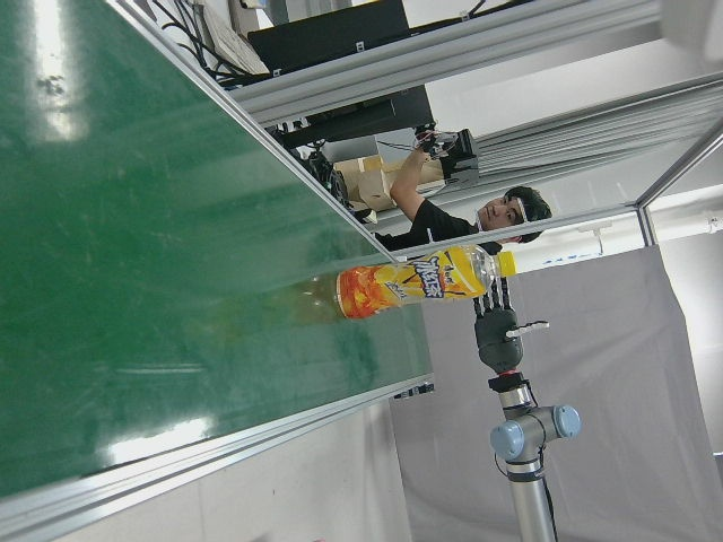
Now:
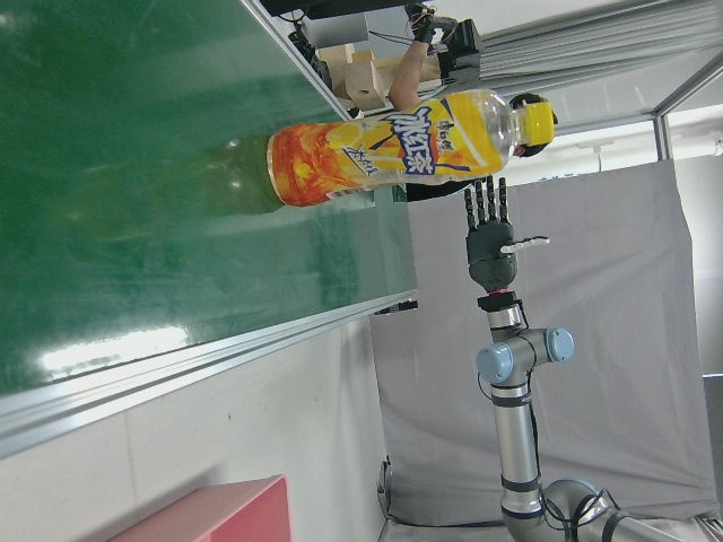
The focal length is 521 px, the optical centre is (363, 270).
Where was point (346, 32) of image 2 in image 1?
[359, 146]
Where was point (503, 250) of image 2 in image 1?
[508, 334]
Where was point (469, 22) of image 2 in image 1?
[465, 132]
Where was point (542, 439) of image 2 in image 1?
[561, 517]
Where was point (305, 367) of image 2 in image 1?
[334, 448]
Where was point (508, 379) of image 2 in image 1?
[521, 455]
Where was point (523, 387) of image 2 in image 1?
[535, 463]
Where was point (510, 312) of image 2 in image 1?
[519, 391]
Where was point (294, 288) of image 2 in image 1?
[337, 373]
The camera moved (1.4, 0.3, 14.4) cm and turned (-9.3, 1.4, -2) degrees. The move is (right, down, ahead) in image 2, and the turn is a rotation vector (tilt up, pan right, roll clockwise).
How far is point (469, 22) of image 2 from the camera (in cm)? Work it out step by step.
In image 1: (465, 132)
Lens distortion: small
With the camera's turn undone = (465, 132) rotated by (9.3, -1.4, 2) degrees = (464, 41)
Disparity in y = 41 - 22 = 19 px
Pixels from centre = 41 - 270 = -229 px
Depth = (focal length × move down - pixels from centre × move ahead) / disparity = (521 × 0.3 - (-229) × 14.4) / 19 = (156.3 - (-3297.6)) / 19 = 3453.9 / 19 = 181.8 cm
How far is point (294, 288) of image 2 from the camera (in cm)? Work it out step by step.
In image 1: (337, 373)
Lens distortion: small
With the camera's turn undone = (337, 373) rotated by (9.3, -1.4, 2) degrees = (323, 286)
Disparity in x = 323 - 294 = 29 px
Pixels from centre = 323 - 363 = -40 px
Depth = (focal length × move right - pixels from centre × move ahead) / disparity = (521 × 1.4 - (-40) × 14.4) / 29 = (729.4 - (-576)) / 29 = 1305.4 / 29 = 45.0 cm
